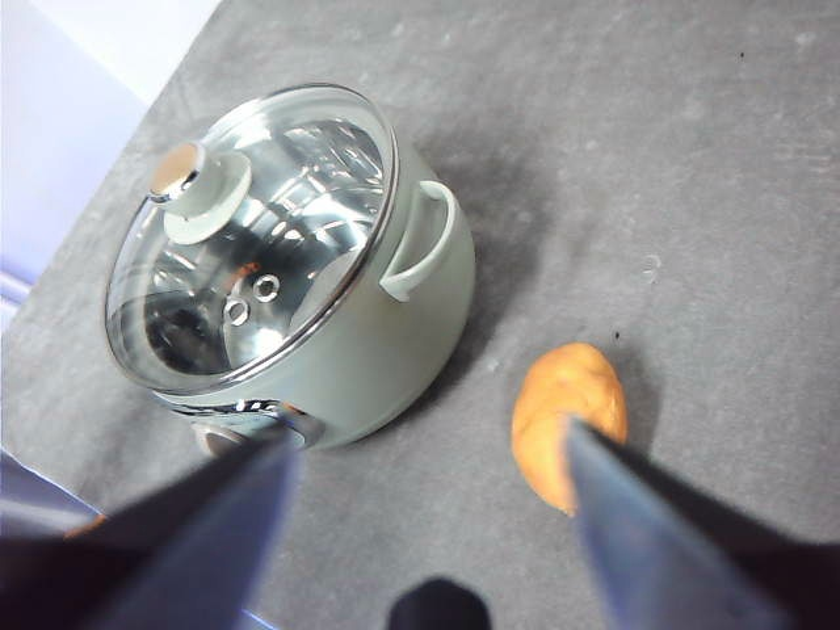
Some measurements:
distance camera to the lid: 48.2 centimeters
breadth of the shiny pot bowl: 21.8 centimeters
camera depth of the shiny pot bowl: 50.2 centimeters
